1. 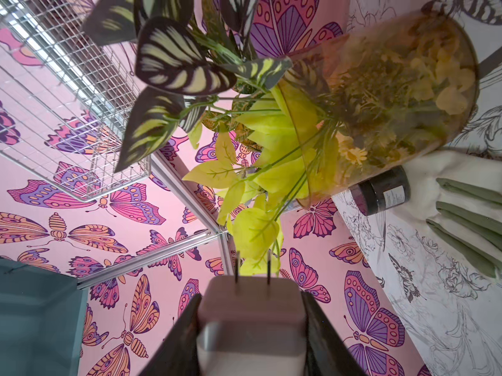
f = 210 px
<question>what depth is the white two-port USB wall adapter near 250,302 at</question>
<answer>7.7 centimetres</answer>
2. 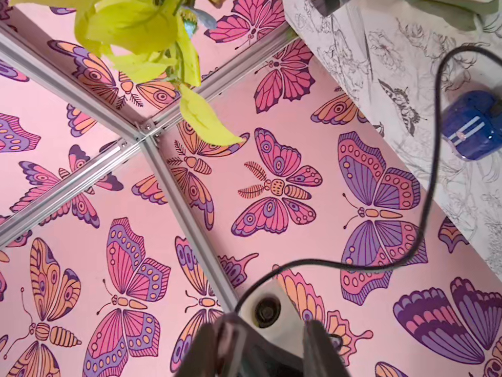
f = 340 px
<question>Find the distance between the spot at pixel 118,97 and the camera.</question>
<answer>65.8 centimetres</answer>
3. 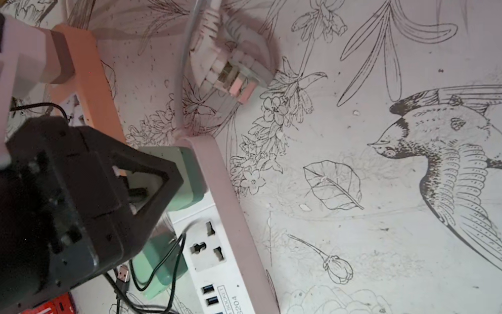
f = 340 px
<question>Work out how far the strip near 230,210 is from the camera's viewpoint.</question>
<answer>27.8 centimetres</answer>
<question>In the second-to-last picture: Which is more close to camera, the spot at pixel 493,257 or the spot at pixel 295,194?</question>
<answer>The spot at pixel 493,257</answer>
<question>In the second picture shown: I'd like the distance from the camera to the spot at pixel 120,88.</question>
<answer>64.0 centimetres</answer>
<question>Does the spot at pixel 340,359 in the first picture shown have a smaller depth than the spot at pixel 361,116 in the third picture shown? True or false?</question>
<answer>True</answer>
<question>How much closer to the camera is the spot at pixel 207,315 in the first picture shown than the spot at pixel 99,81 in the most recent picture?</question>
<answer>27.3 centimetres</answer>
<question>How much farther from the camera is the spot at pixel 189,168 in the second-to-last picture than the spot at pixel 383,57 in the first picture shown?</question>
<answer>57.4 centimetres</answer>
